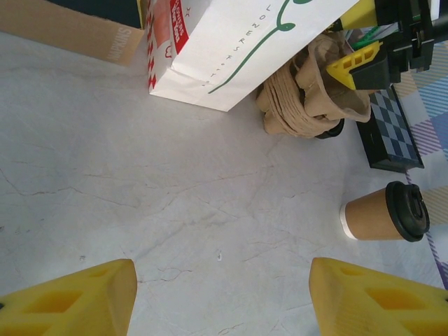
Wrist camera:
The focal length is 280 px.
What's the left-right separation from the fingertips to the coffee at (390,213)? -> 236 millimeters to the right
